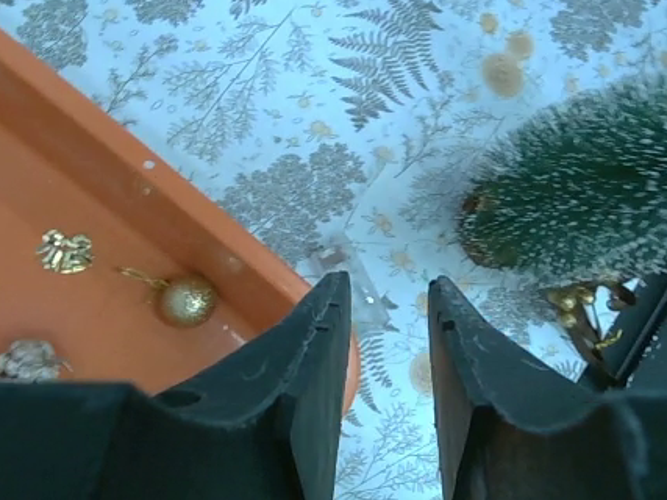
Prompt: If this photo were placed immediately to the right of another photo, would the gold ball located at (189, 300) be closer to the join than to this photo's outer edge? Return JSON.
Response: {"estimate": "yes"}

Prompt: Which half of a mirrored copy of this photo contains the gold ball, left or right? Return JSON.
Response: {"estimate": "right"}

